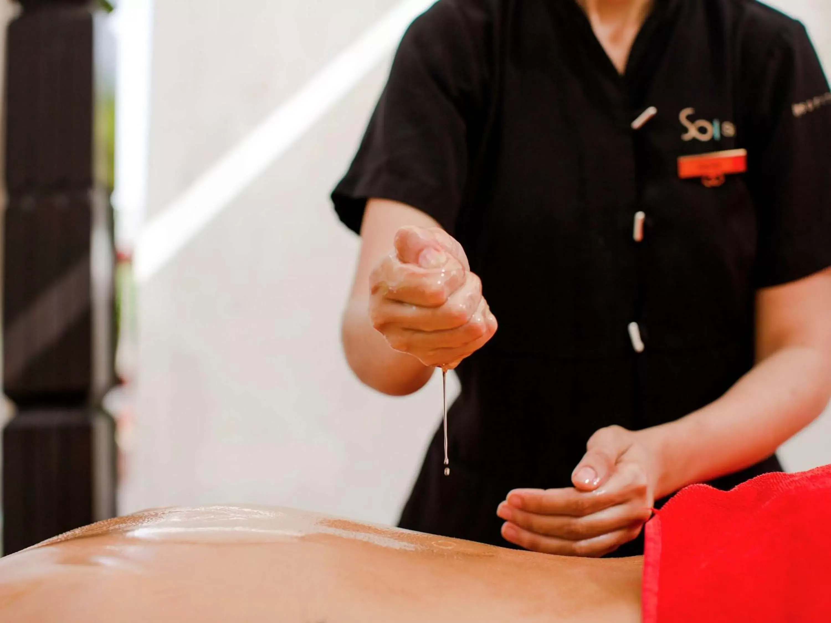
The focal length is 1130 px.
Is it the point at [605, 265] or the point at [89, 111] that's closer to the camera? Return JSON. -> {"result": "point at [605, 265]"}
How far is the point at [89, 111] to the name badge located at [712, 166], in centimeters? Return JSON. -> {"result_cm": 94.5}
What's the depth of the name badge located at [712, 166] in this frame, in centimeters? Return JSON. -> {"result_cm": 114.3}
